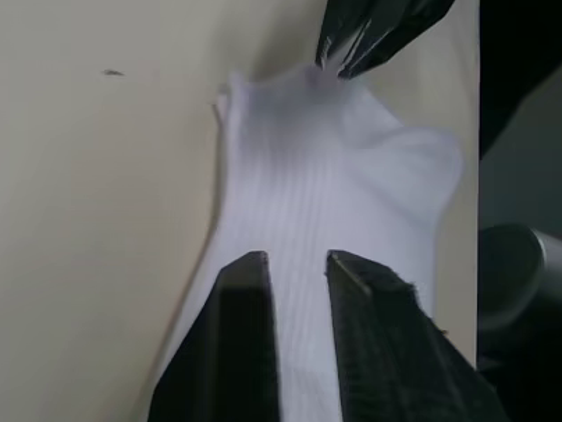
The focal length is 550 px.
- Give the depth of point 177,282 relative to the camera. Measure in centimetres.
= 18
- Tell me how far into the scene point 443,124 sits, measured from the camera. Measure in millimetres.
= 276
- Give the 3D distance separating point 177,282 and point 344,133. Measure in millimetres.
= 109
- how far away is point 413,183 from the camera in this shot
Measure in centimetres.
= 24
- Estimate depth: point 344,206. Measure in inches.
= 9
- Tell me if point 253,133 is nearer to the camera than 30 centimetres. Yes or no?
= Yes
